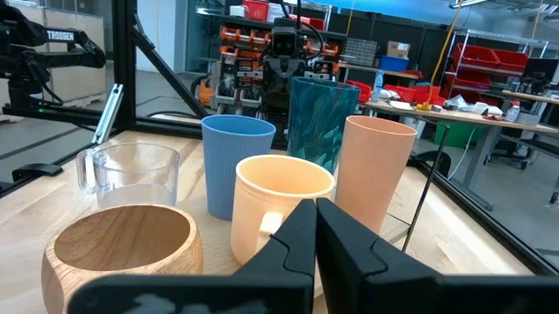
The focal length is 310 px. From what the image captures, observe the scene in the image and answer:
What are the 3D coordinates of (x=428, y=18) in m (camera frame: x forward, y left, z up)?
(4.534, -2.207, 2.052)

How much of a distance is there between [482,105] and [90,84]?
4346 mm

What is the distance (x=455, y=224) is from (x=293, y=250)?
0.54 m

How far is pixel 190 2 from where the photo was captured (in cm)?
484.1

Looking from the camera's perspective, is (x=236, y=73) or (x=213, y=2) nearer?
(x=236, y=73)

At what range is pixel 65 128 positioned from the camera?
313.6 cm

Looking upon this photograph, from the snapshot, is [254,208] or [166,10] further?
[166,10]

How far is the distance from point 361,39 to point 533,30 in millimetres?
2622

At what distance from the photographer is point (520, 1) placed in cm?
459.0

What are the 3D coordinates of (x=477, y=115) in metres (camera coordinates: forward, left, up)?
(2.523, -1.635, 0.348)

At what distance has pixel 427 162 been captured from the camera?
0.75 m

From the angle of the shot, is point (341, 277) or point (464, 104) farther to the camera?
point (464, 104)

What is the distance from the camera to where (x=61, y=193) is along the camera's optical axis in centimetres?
43.9

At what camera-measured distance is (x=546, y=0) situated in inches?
175.04

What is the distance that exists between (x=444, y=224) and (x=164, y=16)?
5.30 m

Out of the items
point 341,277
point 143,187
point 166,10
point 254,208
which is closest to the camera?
point 341,277

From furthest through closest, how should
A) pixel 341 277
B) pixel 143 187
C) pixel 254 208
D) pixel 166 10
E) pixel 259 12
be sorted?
pixel 166 10 > pixel 259 12 > pixel 143 187 > pixel 254 208 > pixel 341 277

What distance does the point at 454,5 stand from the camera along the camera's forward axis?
4.56 meters

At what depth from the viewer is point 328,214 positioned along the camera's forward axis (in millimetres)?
89

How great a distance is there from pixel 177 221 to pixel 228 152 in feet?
0.32

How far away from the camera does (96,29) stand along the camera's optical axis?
12.736 ft

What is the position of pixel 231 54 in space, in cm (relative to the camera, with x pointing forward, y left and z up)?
(231.5, 35.7, 76.3)

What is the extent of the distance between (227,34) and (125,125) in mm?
1747
